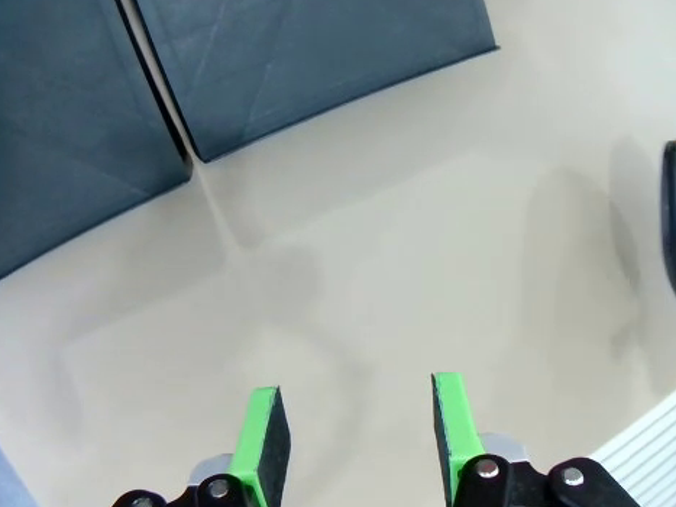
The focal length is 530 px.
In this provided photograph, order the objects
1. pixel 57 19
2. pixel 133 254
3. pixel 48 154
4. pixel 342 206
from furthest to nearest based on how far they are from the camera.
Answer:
pixel 342 206
pixel 133 254
pixel 48 154
pixel 57 19

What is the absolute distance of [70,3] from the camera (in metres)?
0.249

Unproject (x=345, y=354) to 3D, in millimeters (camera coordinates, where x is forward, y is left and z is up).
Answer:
(400, -5, -78)

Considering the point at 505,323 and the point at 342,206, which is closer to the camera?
the point at 342,206

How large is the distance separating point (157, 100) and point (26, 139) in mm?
83

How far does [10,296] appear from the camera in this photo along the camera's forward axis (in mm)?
342

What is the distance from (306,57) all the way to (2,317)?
292 mm

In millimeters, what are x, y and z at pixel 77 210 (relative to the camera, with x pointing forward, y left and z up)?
(290, 157, 26)

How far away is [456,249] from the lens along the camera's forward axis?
410 mm

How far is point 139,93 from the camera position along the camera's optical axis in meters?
0.279

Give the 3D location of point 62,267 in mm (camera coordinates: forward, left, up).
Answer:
(349, 202, -9)

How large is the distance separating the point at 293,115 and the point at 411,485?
32.3cm

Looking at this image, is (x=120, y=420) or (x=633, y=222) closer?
(x=120, y=420)

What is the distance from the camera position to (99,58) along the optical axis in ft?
0.872

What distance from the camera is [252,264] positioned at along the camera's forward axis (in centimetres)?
37.9

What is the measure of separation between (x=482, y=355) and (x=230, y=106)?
28.3 centimetres

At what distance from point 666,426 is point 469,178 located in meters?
0.570

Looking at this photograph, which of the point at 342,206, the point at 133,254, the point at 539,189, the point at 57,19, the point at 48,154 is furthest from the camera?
the point at 539,189

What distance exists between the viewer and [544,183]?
0.421m

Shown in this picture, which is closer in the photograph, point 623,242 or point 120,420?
point 120,420

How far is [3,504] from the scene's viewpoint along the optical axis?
121.3 cm

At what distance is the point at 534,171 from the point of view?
417 millimetres

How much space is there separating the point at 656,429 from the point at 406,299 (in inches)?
21.32
